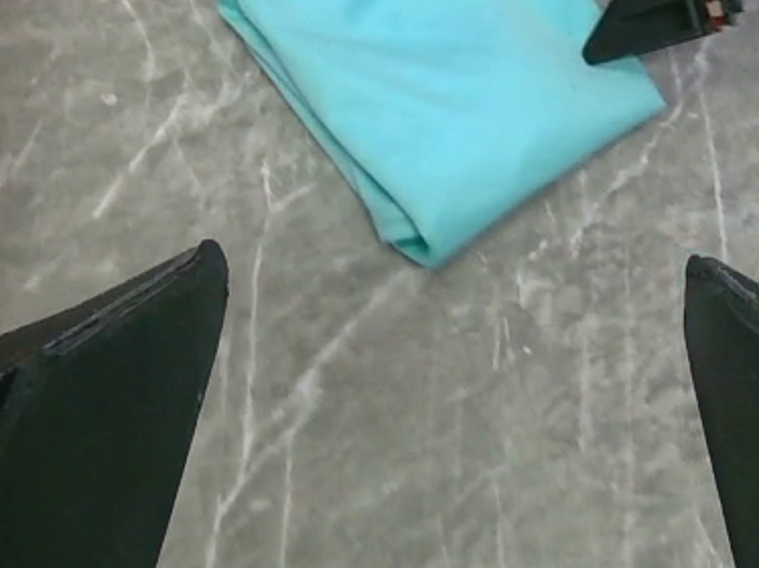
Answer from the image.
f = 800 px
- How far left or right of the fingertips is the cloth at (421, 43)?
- left 3.5 cm
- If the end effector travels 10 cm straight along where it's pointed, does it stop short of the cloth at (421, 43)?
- yes
